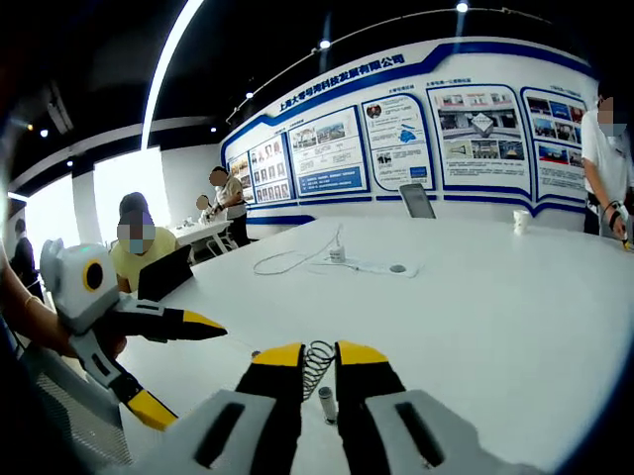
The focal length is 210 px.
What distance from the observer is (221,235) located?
2.296 metres

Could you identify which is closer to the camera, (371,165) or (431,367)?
(431,367)

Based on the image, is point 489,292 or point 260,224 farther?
point 260,224

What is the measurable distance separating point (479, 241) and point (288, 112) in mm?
3086

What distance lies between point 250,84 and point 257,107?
48.5cm

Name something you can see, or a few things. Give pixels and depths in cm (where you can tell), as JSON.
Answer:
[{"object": "spring", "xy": [318, 371]}, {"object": "bare pin", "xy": [326, 404], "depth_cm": 13.5}]

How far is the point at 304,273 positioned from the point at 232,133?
177.58 inches

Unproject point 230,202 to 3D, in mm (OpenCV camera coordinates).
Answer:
(-1152, -542, 2450)

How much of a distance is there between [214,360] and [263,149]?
3.673 meters

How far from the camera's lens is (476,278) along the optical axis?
0.344 m

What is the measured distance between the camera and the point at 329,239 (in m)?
0.796

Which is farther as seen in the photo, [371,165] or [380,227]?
[371,165]

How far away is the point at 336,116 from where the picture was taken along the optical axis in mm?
2226

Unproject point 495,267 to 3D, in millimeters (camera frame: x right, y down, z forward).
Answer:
(413, 54, 360)

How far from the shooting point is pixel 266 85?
270.3 cm

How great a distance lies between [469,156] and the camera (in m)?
1.463

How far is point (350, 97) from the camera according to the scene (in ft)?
6.581

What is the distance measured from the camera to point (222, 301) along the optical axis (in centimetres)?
42.7
